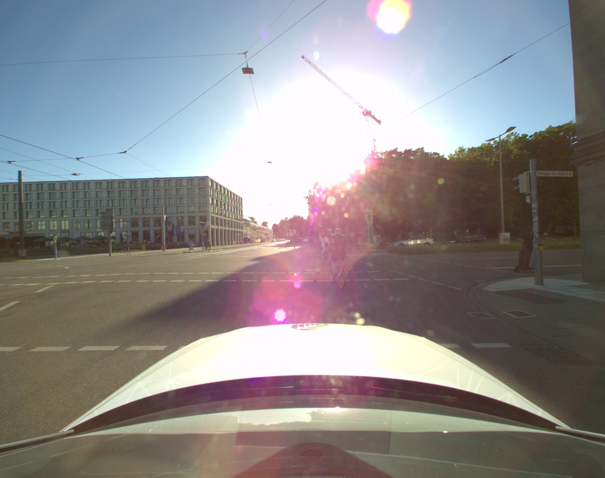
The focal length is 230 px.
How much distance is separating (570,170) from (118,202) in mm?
97714

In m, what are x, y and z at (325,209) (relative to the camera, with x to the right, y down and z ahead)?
(3.11, -4.59, 37.94)

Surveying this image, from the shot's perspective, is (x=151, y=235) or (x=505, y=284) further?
(x=151, y=235)

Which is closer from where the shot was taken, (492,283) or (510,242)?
(492,283)

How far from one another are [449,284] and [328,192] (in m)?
32.9

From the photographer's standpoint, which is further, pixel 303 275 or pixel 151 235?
pixel 151 235

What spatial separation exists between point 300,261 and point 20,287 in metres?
11.8

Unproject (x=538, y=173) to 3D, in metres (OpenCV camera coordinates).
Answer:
(6.49, -1.77, 6.35)

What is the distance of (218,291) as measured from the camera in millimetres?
6661

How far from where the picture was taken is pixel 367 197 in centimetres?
3505

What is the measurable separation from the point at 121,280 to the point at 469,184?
4186 centimetres

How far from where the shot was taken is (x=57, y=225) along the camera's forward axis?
244ft

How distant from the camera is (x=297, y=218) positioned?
6721 cm

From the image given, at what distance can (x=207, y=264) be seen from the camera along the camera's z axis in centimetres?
1391

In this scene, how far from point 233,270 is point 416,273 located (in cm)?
804

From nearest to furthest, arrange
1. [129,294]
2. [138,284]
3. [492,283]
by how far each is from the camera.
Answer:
[129,294]
[492,283]
[138,284]

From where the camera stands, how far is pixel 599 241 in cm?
579

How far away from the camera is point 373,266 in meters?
11.3

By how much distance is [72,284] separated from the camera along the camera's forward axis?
807 cm

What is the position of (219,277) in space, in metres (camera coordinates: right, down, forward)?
(-3.45, 1.55, 8.92)

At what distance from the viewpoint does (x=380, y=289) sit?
21.3ft

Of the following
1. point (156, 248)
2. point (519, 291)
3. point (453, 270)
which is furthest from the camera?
point (156, 248)

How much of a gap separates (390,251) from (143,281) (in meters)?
16.1
